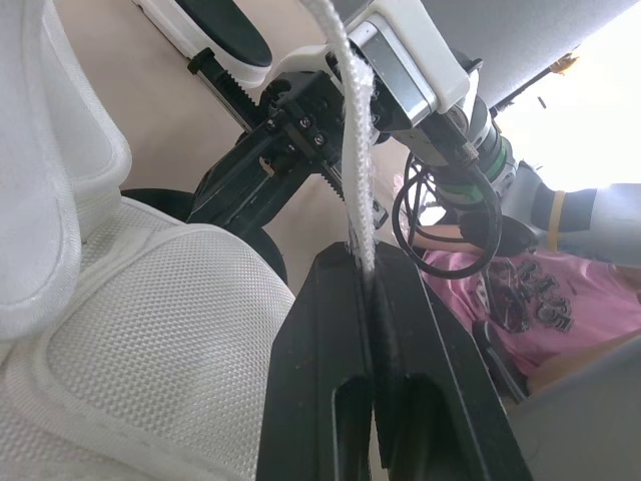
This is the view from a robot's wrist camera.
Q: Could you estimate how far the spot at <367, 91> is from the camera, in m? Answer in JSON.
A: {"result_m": 0.069}
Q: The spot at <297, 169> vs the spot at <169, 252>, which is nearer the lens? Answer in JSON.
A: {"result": "spot at <169, 252>"}
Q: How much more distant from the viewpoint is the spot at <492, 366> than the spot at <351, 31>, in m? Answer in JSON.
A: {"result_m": 0.694}
